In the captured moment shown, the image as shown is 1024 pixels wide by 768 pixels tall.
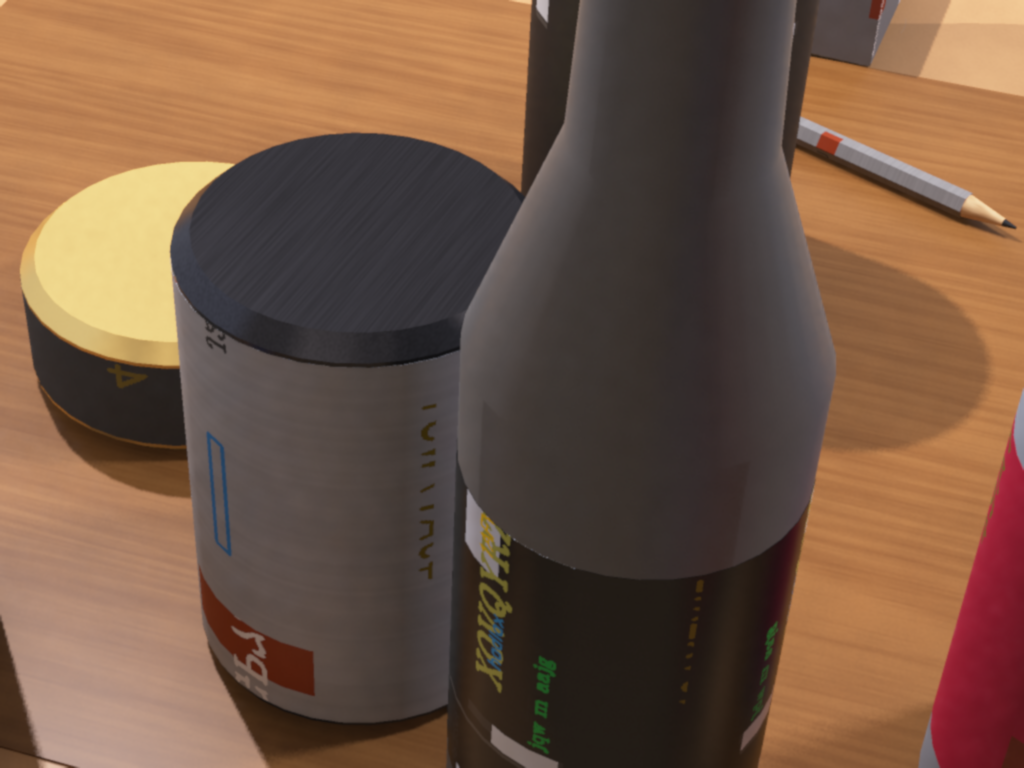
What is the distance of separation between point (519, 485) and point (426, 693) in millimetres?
129

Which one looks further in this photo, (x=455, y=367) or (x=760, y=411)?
(x=455, y=367)

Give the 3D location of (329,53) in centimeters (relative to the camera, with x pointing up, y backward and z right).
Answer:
(10.8, -63.6, -6.0)

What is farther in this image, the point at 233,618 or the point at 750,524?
the point at 233,618

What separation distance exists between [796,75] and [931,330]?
0.09 m

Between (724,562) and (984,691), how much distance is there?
0.330 ft

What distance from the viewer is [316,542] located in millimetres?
384

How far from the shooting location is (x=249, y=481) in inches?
14.96

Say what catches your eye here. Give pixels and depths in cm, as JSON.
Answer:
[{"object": "pencil", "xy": [896, 174], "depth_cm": 58.6}]

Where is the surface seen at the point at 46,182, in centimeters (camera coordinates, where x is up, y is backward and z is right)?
(6.0, -57.4, -13.8)

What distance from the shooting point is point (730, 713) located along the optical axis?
1.091 ft

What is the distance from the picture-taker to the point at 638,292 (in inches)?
10.94

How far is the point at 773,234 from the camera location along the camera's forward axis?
0.28m

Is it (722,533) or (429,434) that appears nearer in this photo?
(722,533)

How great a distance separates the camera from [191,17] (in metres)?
0.65

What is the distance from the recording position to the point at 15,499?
47.3 centimetres

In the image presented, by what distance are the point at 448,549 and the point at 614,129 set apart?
5.62 inches

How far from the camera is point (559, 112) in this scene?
1.640ft
